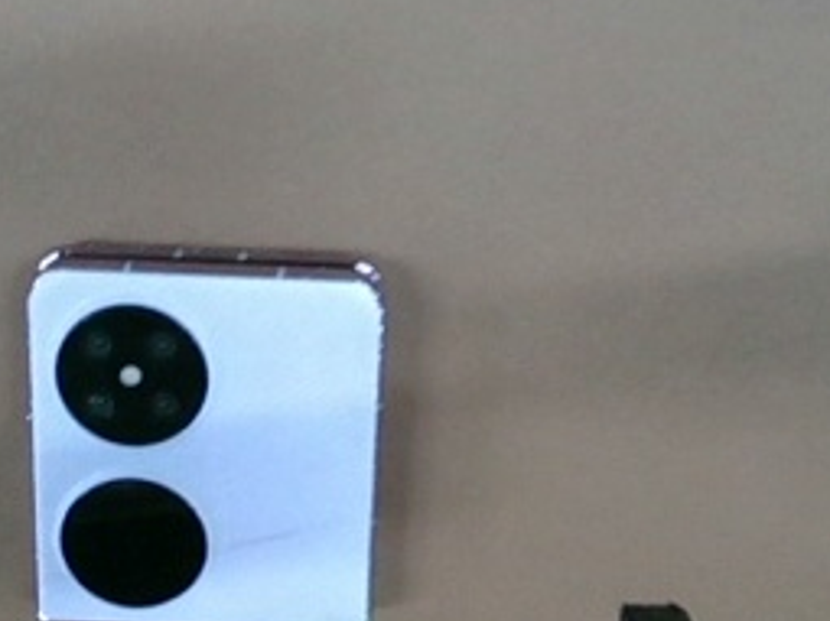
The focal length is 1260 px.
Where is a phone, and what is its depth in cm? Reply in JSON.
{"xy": [206, 382], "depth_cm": 25.4}
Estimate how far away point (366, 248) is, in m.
0.27
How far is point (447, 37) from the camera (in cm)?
25.3
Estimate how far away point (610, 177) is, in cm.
26.0
